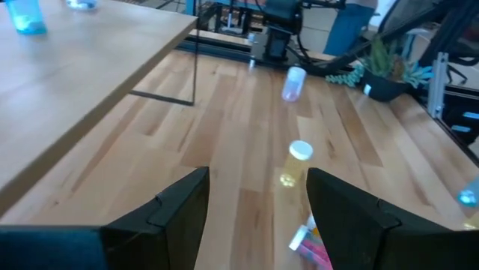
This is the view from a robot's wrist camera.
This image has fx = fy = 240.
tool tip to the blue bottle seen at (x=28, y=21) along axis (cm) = 14.1
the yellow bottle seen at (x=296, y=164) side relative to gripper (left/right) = right
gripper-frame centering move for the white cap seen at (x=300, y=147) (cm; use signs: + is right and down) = 6.0, 5.5
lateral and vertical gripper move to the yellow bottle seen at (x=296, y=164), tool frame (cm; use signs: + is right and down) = 5.6, 7.6
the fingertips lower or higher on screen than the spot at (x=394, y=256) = higher
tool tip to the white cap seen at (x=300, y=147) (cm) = 19.1
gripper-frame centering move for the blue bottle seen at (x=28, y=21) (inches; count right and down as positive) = -7.9, -3.1
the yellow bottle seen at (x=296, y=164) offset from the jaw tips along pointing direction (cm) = 16.8
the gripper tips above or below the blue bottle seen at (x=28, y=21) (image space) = below
